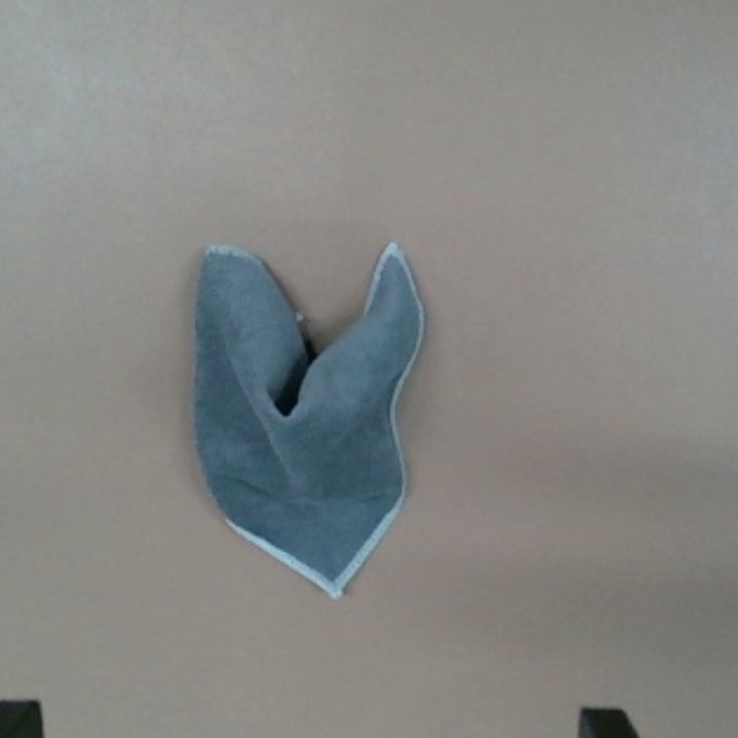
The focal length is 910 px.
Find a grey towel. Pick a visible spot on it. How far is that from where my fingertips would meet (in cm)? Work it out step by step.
Where the fingertips would meet: at (319, 725), depth ≈ 16.4 cm
Grey towel: at (297, 443), depth ≈ 47.3 cm
Ahead = object depth − fingertip depth = 47.3 − 16.4 = 30.9 cm
Right of the fingertips ≈ -3.2 cm
Down from the fingertips ≈ -3.4 cm
Distance = √(ahead² + right² + down²) = √(30.9² + (-3.2)² + (-3.4)²) = 31.3 cm
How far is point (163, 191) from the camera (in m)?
0.535
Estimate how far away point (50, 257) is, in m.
0.541
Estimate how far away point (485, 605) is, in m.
0.583
